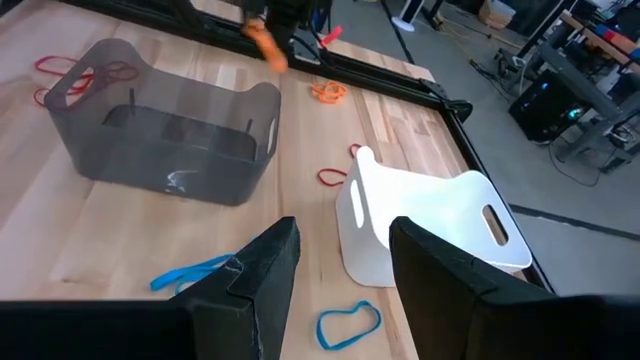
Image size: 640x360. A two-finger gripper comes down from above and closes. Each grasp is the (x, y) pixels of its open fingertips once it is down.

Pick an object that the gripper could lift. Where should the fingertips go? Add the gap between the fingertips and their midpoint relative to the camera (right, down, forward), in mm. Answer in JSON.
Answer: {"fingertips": [[159, 257], [181, 306]], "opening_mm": 50, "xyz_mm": [-129, 88, 280]}

